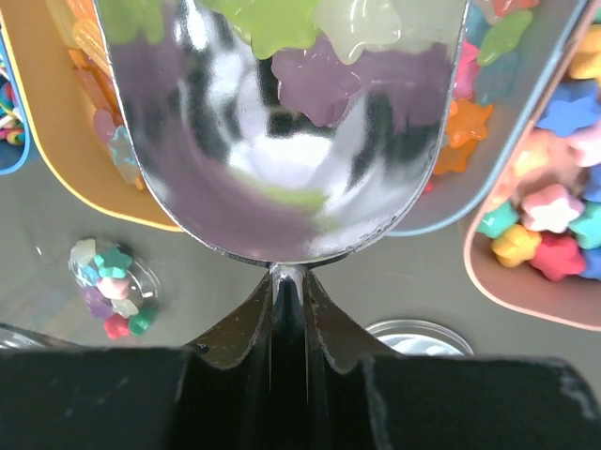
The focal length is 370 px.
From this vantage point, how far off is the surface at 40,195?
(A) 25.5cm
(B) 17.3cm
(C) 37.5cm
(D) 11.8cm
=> (A) 25.5cm
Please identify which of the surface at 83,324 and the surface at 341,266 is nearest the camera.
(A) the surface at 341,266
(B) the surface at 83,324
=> (A) the surface at 341,266
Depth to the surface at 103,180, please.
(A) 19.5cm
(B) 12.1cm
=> (A) 19.5cm
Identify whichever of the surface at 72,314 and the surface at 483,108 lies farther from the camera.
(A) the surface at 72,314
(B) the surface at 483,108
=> (A) the surface at 72,314
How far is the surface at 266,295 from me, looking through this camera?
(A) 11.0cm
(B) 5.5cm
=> (A) 11.0cm
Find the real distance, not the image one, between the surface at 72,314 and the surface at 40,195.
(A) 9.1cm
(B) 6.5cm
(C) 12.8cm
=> (C) 12.8cm
